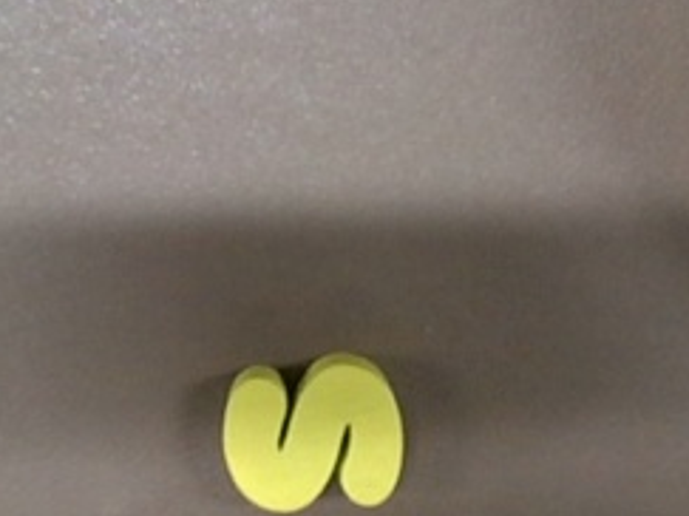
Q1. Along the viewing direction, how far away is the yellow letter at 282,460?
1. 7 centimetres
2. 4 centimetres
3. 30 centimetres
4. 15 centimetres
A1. 4. 15 centimetres

